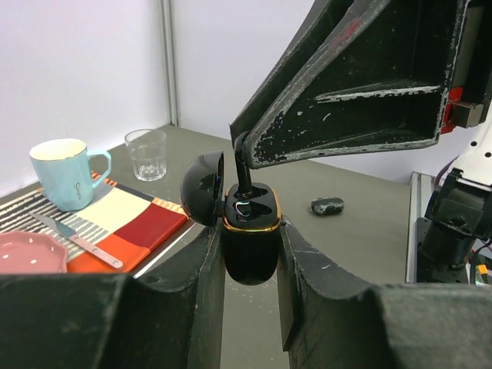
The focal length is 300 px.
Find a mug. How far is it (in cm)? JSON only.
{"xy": [60, 161], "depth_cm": 47.1}
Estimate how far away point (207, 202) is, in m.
0.106
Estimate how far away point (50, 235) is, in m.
0.445
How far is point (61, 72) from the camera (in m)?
0.633
